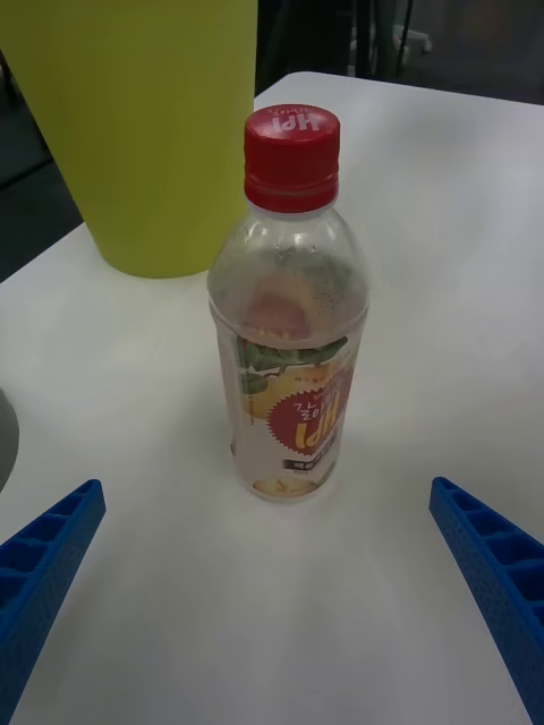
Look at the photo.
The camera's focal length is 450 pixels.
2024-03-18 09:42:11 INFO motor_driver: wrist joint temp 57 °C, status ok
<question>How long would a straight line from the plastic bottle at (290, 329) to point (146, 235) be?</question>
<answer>0.266 metres.</answer>
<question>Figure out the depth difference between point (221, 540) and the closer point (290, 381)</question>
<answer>0.075 metres.</answer>
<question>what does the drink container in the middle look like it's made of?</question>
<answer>it looks like it's made of clear plastic.</answer>
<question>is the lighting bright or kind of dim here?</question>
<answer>a bit dim and soft</answer>
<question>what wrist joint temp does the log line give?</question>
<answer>the log gives a wrist joint temp of 57 °C.</answer>
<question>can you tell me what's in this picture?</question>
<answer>a clear drink bottle with a red cap stands on a white table between two blue gripper fingers, with a yellow-green container behind it.</answer>
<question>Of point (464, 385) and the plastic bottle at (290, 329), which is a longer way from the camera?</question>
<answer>Point (464, 385).</answer>
